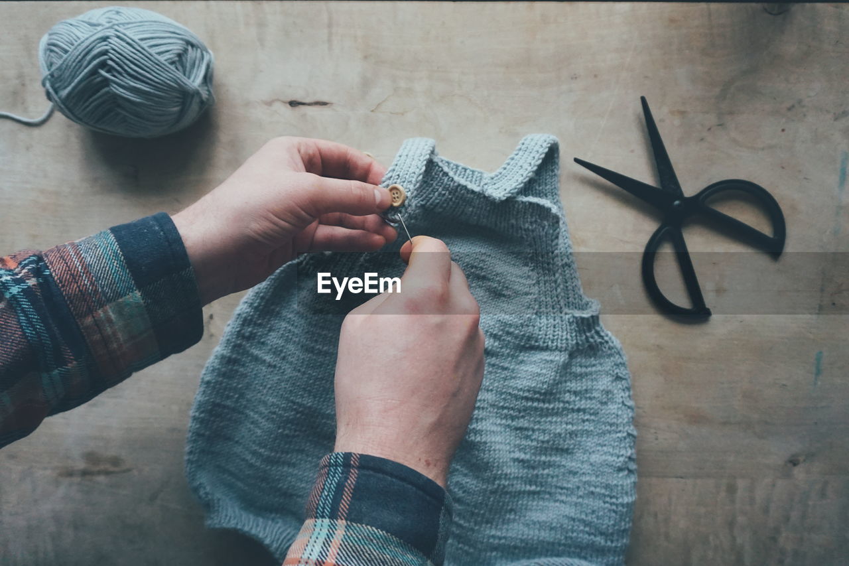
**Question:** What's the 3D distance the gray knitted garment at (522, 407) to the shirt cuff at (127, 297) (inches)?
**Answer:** 10.2 in.

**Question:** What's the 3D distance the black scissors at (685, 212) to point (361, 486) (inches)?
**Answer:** 11.9 in.

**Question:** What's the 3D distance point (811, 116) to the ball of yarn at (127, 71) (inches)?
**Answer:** 18.7 in.

